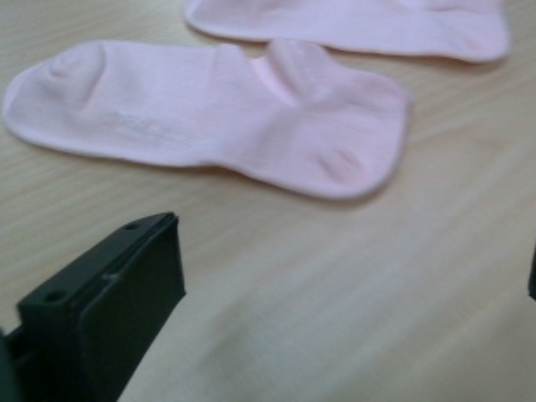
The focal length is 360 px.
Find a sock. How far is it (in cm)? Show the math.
Pixel: (287, 118)
Endpoints: (27, 69), (403, 135)
Size in pixels = √((403 - 27)² + (135 - 69)²) = 382 px
Real size ≈ 19.0 cm
Distance = focal length × real size / size in pixels = 360 × 19.0 / 382 = 17.9 cm
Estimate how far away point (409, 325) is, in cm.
12.8
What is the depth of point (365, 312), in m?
0.131
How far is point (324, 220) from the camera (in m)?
0.149
